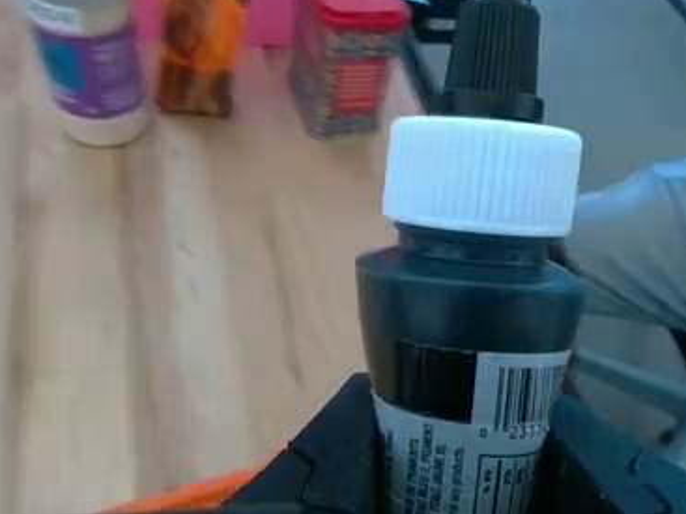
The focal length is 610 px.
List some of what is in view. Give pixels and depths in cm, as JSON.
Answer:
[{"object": "dark bottle", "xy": [460, 348], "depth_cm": 7.4}]

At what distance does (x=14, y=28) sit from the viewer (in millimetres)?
388

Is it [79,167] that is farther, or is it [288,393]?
[79,167]

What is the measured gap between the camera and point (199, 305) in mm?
292

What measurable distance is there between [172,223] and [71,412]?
0.11 meters

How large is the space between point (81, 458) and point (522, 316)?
0.737 feet

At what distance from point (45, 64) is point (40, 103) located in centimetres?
6.1

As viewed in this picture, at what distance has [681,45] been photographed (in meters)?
2.01

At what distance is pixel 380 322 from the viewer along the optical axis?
0.08 metres

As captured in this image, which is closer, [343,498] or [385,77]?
[343,498]

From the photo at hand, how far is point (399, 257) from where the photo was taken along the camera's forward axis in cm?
8.2

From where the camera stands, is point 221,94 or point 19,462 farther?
point 221,94

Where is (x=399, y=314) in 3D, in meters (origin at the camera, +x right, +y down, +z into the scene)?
(0.007, 0.007, 0.077)

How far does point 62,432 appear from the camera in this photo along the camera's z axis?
0.818ft

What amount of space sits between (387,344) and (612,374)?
0.93 m

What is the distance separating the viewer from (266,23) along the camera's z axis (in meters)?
0.40

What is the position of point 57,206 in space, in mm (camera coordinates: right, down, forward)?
(-142, -25, 315)

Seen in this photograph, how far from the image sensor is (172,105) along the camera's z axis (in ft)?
1.16
